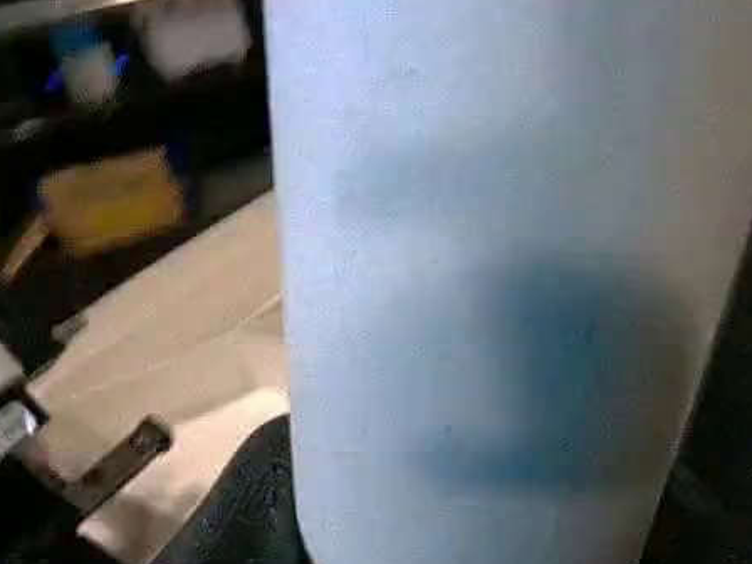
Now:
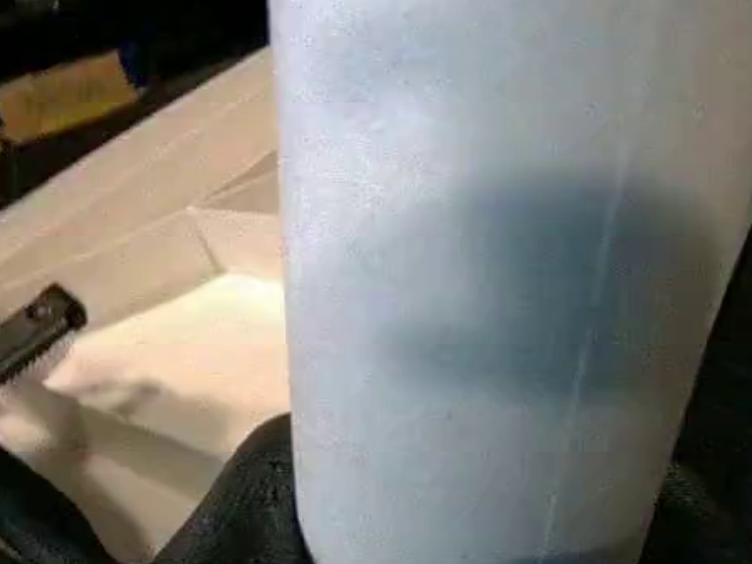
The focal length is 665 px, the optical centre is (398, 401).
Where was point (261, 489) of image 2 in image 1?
on the gripper
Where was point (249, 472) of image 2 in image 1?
on the gripper
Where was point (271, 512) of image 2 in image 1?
on the gripper
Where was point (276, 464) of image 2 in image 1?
on the gripper
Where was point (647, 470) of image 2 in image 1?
on the gripper
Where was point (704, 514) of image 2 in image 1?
on the gripper
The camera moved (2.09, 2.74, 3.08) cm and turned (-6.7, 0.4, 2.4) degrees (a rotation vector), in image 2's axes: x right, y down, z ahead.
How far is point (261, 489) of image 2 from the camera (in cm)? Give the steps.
Same point in image 1: it moves with the camera, so can't triangulate
Depth ≈ 7.5 cm
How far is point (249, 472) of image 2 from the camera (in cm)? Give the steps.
Same point in image 1: it moves with the camera, so can't triangulate
Depth ≈ 7.7 cm
